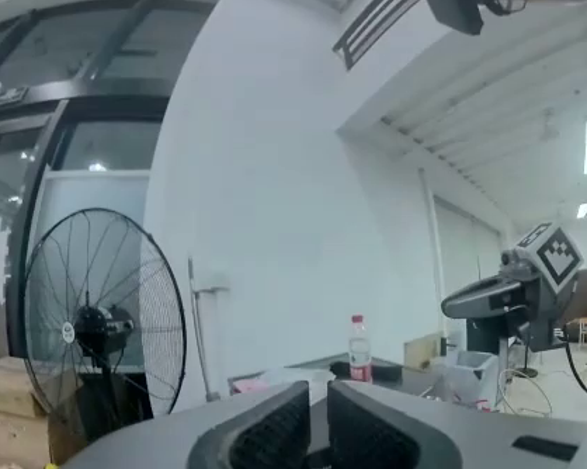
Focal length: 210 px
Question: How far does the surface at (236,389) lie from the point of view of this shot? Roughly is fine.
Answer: 56 cm

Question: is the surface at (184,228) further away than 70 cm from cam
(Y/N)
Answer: Y

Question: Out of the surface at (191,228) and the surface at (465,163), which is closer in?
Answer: The surface at (191,228)

